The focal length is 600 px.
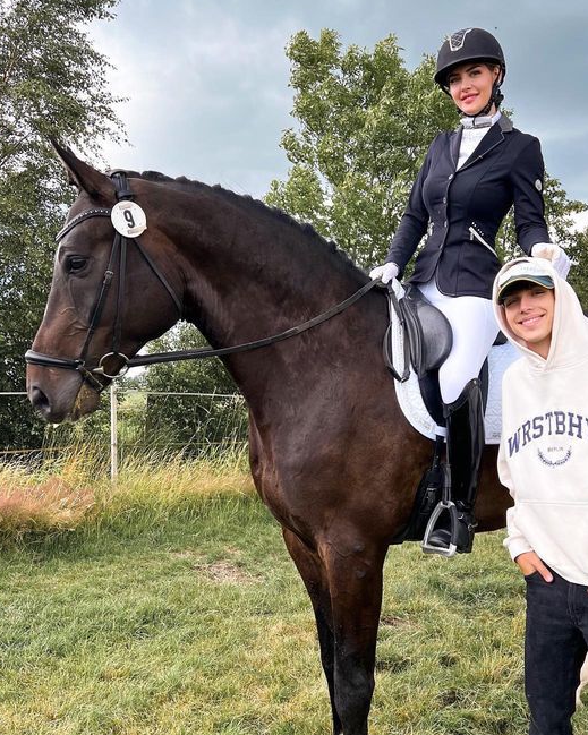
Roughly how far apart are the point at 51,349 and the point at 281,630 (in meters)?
2.84

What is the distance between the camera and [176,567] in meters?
5.89

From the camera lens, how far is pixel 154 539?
6.71 m

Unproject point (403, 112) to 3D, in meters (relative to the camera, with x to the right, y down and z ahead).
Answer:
(2.61, -5.96, 14.43)

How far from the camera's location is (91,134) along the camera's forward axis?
56.4 ft

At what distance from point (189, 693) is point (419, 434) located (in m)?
2.14

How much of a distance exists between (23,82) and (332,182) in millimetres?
7983

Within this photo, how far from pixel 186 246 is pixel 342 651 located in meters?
1.69

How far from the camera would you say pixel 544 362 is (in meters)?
1.83

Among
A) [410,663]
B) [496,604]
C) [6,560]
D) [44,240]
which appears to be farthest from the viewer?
[44,240]

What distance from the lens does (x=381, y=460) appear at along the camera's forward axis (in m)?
2.29

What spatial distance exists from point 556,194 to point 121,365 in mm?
20543

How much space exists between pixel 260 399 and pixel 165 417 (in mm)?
8896

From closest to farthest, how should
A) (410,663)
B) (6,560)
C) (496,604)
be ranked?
(410,663) → (496,604) → (6,560)

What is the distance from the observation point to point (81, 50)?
56.3ft

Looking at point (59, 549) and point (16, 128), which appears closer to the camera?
point (59, 549)

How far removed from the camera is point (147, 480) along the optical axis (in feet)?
24.8

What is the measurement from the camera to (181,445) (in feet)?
34.1

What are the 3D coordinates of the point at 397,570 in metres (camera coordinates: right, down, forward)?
(1.00, 1.97, 5.66)

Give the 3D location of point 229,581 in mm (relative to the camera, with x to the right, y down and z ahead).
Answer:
(-590, 1970, 5452)

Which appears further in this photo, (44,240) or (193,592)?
(44,240)

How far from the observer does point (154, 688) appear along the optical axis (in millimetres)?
3392

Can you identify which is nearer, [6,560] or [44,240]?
[6,560]
